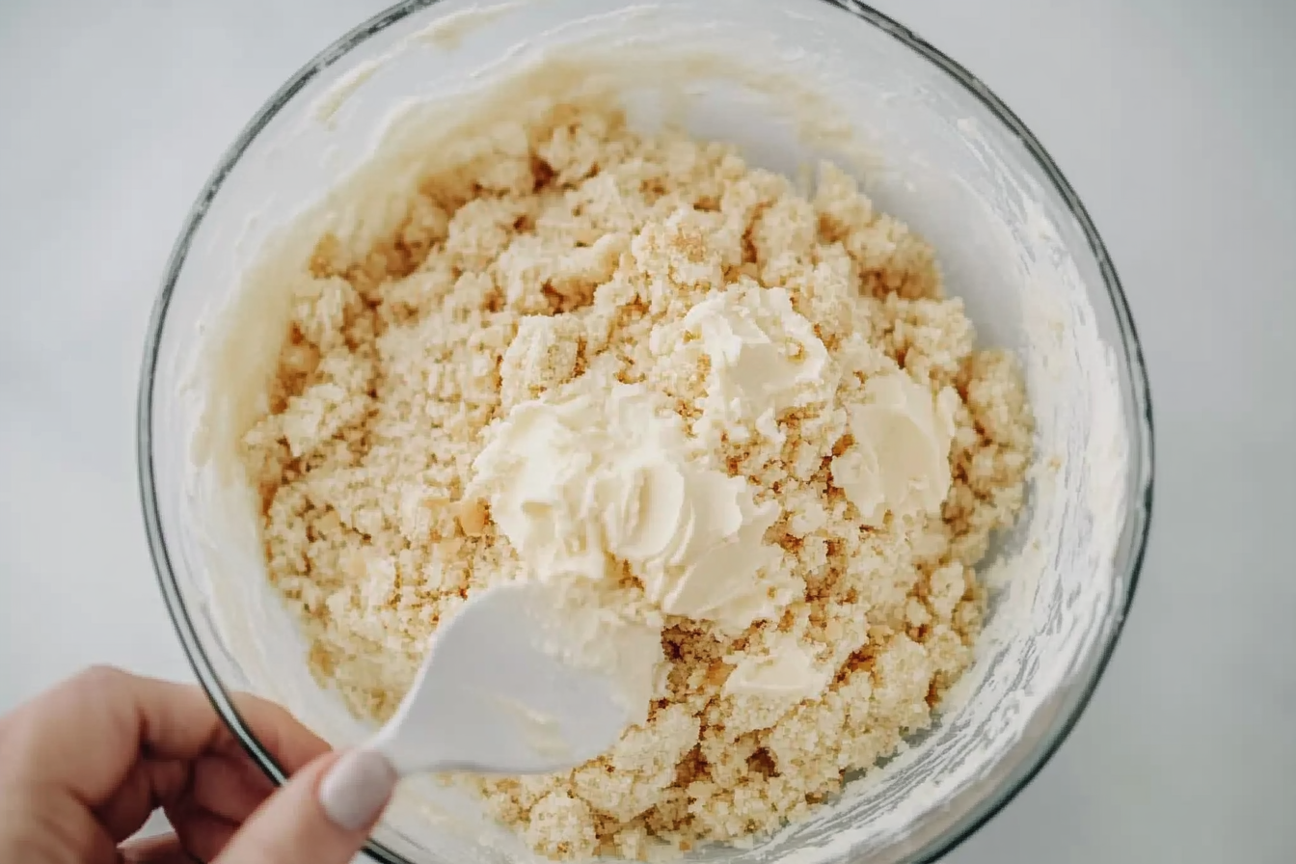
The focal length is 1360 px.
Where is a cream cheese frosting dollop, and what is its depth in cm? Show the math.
Pixel: (630, 505)
Opposite edges: (493, 430), (791, 593)
Span in pixels = √((791 − 493)² + (593 − 430)²) = 340 px
Physical span ≈ 8.3 cm
Depth = focal length × physical span / span in pixels = 1360 × 8.3 / 340 = 33.2 cm
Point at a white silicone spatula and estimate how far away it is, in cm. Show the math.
Pixel: (500, 696)
Opposite edges: (365, 745), (612, 683)
Span in pixels = √((612 − 365)² + (745 − 683)²) = 255 px
Physical span ≈ 5.9 cm
Depth = focal length × physical span / span in pixels = 1360 × 5.9 / 255 = 31.5 cm
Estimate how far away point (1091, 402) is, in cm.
36.0
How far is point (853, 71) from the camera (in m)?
0.382
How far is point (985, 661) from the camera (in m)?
0.363
